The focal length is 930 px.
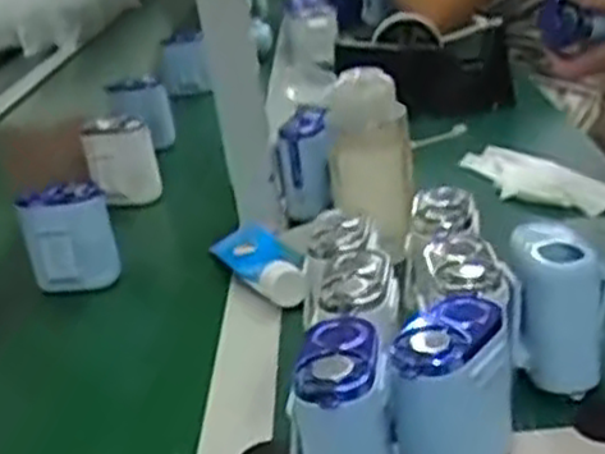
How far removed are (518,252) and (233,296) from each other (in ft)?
0.83

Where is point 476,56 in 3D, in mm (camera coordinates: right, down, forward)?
(212, -207, 1128)

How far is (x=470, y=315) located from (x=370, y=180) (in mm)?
246

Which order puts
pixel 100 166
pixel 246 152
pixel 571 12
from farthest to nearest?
1. pixel 100 166
2. pixel 246 152
3. pixel 571 12

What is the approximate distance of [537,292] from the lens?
493mm

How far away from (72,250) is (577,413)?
418 millimetres

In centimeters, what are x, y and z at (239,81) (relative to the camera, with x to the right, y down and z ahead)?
(-5.3, -12.2, 78.2)

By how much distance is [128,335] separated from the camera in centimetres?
96.5

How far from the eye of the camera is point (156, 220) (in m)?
0.97

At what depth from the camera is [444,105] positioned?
1.16 metres

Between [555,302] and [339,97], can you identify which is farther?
[339,97]

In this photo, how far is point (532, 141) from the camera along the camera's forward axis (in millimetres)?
1060

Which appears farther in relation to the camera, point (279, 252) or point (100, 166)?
point (100, 166)

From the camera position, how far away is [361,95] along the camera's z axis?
68.2 centimetres

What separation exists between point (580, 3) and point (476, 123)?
435mm

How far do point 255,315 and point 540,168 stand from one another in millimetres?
334

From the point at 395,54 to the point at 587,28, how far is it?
0.47m

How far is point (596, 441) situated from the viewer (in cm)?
46.7

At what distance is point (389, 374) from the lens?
0.42 m

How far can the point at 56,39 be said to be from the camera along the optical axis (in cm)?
207.6

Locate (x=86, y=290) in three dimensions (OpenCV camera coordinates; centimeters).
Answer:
(-17.6, 5.2, 75.6)

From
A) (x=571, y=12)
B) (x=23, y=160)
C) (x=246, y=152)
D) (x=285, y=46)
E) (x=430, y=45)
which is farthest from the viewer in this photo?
(x=23, y=160)

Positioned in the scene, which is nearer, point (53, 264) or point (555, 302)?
point (555, 302)
